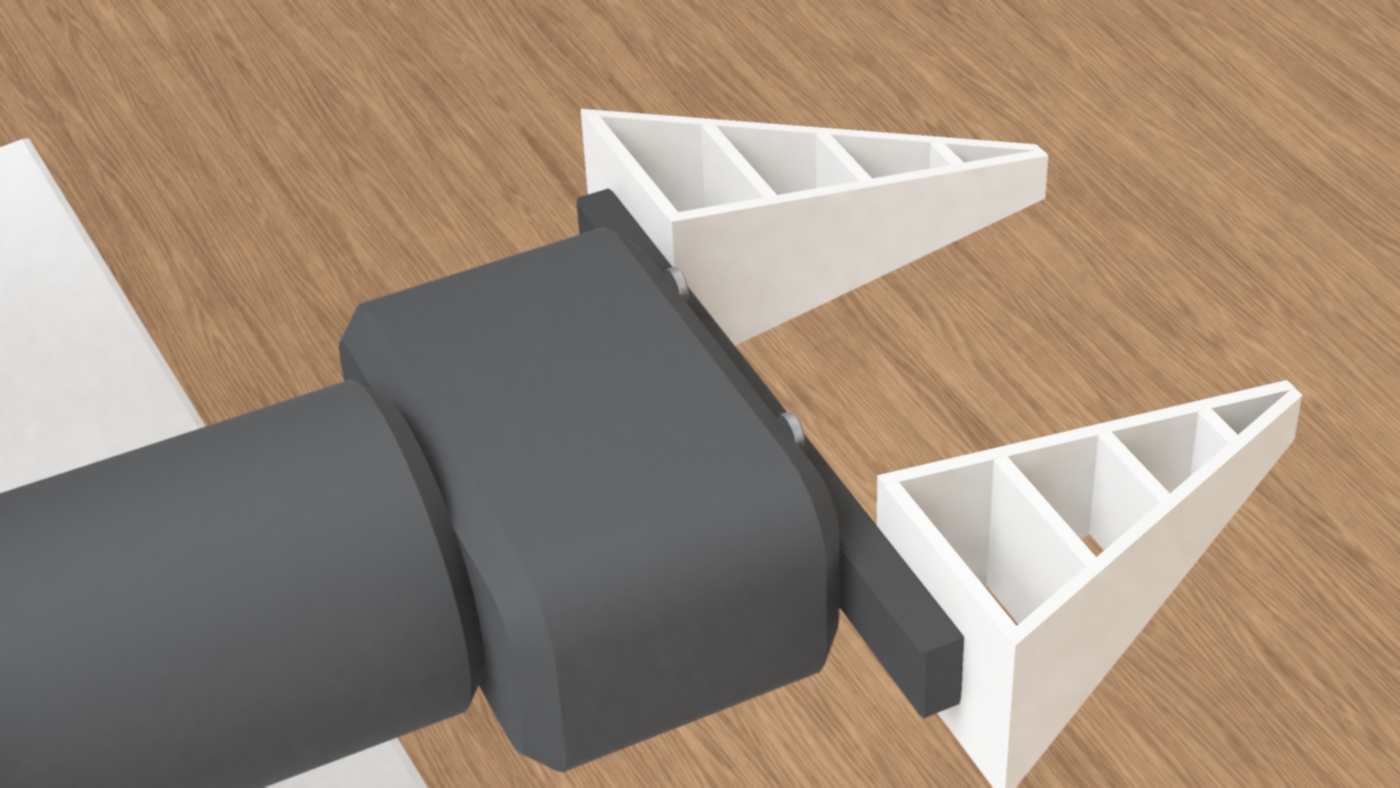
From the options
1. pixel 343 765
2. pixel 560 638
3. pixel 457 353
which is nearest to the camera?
pixel 560 638

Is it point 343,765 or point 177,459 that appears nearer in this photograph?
point 177,459

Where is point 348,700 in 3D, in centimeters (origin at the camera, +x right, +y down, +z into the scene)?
(-4.2, 3.7, 28.2)

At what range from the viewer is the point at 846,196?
343 mm

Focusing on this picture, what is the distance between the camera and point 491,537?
28.0 cm

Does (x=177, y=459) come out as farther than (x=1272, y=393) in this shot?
No

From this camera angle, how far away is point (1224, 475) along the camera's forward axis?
301 mm

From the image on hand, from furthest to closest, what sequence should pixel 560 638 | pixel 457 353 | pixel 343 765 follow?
pixel 343 765 → pixel 457 353 → pixel 560 638

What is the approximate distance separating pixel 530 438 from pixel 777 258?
6.7 centimetres

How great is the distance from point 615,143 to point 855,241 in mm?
38

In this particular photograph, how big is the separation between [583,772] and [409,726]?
4.099ft

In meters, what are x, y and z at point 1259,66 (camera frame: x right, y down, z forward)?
(0.472, -0.276, 1.981)

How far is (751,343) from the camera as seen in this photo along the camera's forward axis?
1.78 m

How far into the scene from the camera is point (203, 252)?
73.96 inches

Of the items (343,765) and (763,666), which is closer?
(763,666)

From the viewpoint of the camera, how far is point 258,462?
0.28 m

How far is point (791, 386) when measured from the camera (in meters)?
1.75

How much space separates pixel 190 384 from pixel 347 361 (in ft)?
4.93

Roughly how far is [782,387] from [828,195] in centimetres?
141.1

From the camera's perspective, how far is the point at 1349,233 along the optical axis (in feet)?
6.03

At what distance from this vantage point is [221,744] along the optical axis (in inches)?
10.90

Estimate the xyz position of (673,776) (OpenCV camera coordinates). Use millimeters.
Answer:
(-17, 247, 1520)

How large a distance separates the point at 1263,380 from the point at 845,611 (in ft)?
4.90
